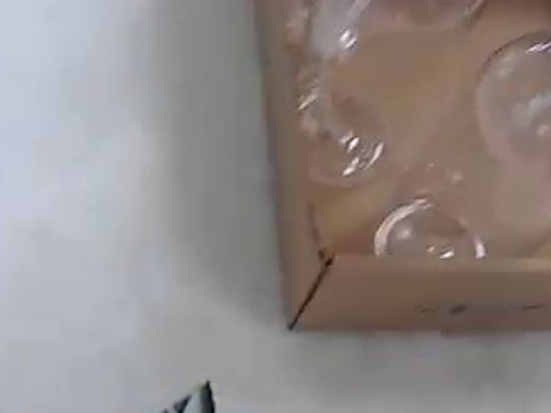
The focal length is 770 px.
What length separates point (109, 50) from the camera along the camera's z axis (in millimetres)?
259

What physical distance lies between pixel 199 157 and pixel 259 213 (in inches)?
1.06

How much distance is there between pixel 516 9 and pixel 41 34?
17.1 cm

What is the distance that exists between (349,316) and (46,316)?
8.5 cm

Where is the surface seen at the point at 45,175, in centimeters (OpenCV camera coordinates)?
(-7.0, -0.9, 23.4)

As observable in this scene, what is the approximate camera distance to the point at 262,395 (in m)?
0.211

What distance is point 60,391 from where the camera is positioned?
20.5 cm

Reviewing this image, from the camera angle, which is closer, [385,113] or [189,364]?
[189,364]

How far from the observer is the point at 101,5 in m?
0.267

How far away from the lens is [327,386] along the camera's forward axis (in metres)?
0.215

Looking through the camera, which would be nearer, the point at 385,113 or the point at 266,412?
the point at 266,412

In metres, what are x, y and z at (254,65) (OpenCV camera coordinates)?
(-0.007, -0.048, 0.265)

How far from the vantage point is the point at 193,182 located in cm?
24.1

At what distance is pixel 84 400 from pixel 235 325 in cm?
4.6

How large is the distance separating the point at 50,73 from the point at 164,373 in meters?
0.107

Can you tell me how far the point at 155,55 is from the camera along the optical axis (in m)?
0.261

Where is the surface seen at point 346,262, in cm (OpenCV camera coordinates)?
(1.7, 1.3, 18.0)

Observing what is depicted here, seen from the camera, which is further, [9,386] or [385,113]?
[385,113]

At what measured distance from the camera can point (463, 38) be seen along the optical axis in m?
0.279

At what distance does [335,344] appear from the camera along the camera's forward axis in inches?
8.72

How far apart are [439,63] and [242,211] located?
9.2cm
